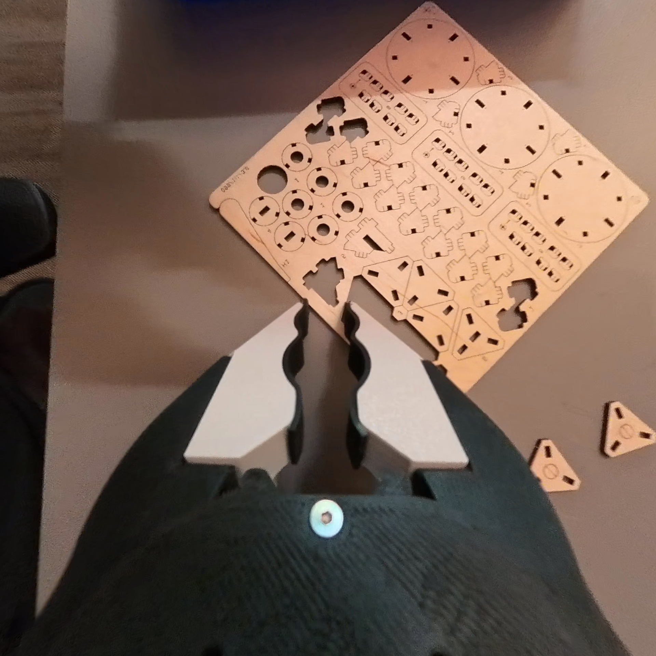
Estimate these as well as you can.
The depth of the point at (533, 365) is 15.5 centimeters.
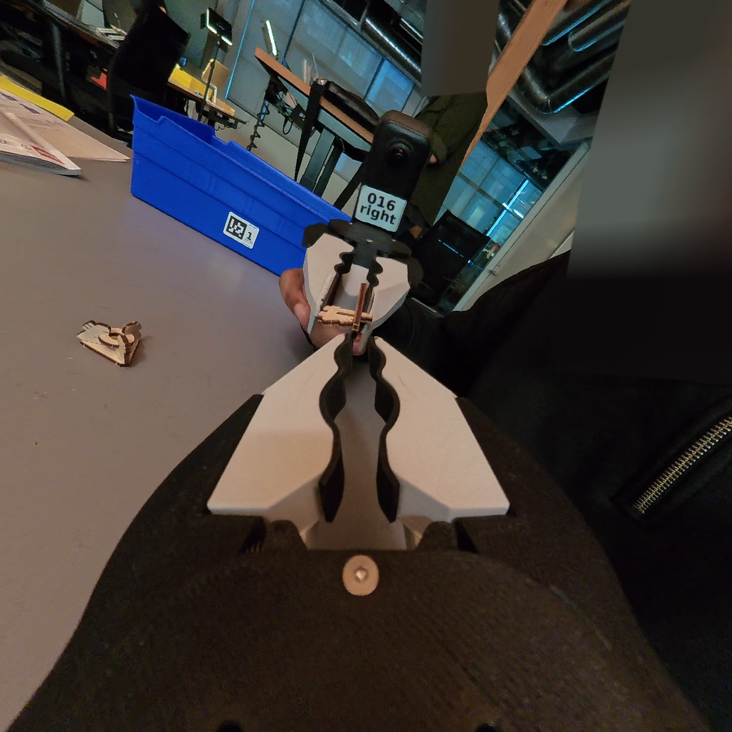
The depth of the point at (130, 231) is 31.7 centimeters.
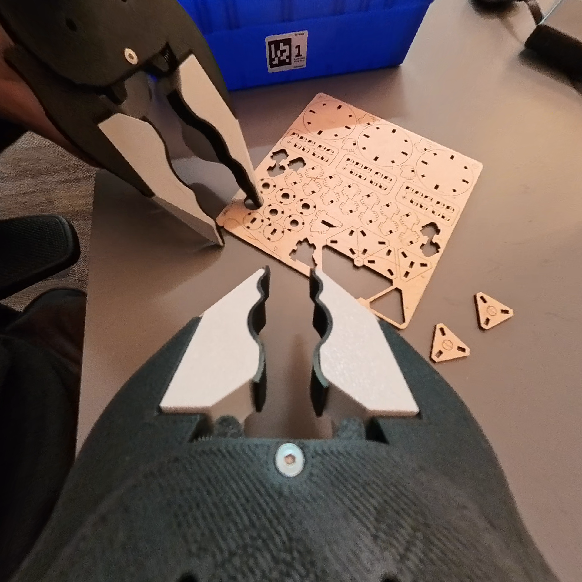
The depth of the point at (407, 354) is 7.9 centimeters.
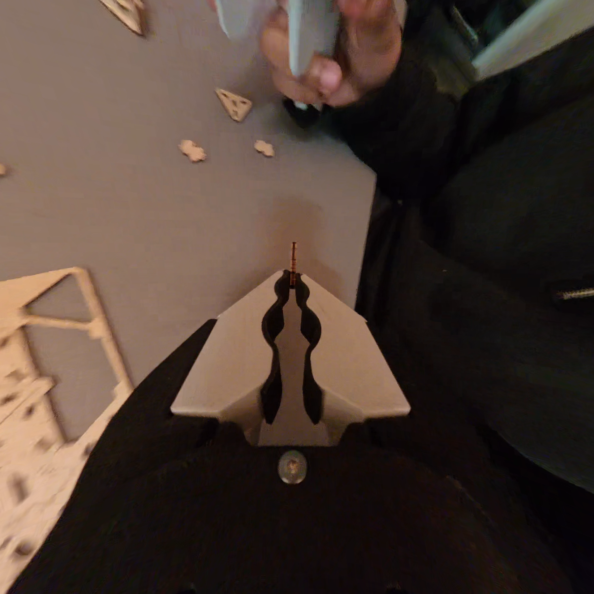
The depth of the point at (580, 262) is 18.7 centimeters.
